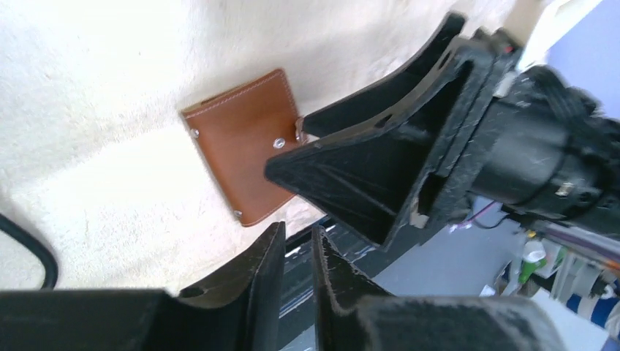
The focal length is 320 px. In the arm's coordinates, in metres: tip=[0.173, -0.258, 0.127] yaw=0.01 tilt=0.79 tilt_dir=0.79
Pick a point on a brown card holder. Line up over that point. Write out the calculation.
Brown card holder: at (240, 122)
Going straight down, the gripper lands at: (217, 173)
Gap right in the image ≈ 0.019 m
Gap up in the image ≈ 0.036 m
Image right, in the arm's axes = (cos(yaw), sin(yaw)) = (cos(0.01), sin(0.01)) = (1.000, 0.010)
Image up, in the arm's axes = (-sin(yaw), cos(yaw)) = (-0.010, 1.000)
Move = gap right * image right + gap up * image up = 0.019 * (1.000, 0.010) + 0.036 * (-0.010, 1.000) = (0.019, 0.036) m
New position = tip + move = (0.173, -0.258) + (0.019, 0.036) = (0.192, -0.222) m
Distance to move = sqrt(0.019^2 + 0.036^2) = 0.041 m
Lined up before the move (within 0.02 m)? 0.041 >= 0.02, so no
